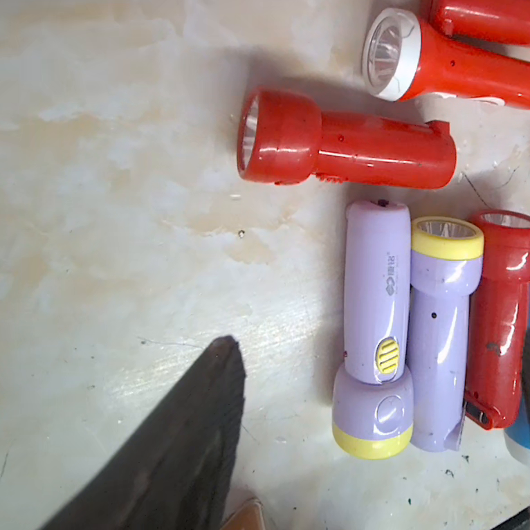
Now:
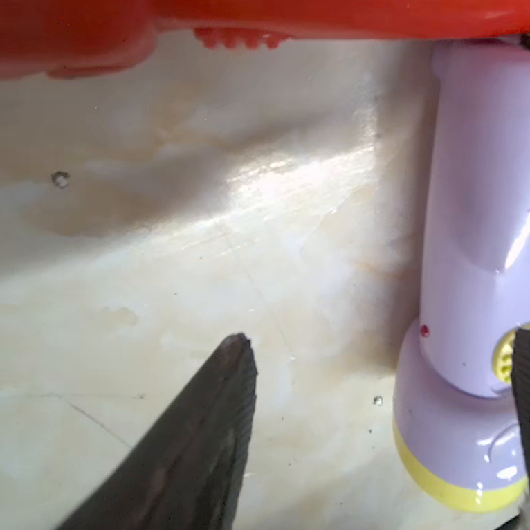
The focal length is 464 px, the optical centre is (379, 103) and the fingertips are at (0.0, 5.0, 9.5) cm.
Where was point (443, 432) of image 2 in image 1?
[353, 406]
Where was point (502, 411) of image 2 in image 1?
[383, 390]
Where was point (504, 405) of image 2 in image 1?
[384, 387]
